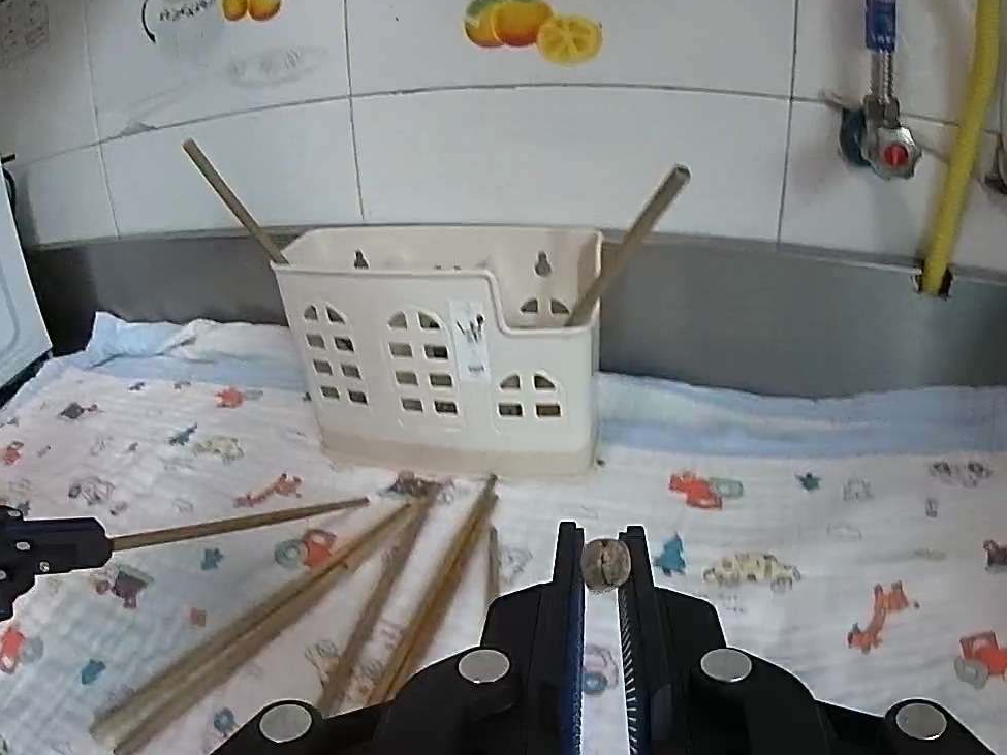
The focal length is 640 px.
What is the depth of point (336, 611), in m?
0.300
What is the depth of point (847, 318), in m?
0.440
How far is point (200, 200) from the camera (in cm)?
50.2
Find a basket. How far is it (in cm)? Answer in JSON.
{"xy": [441, 359], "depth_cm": 35.2}
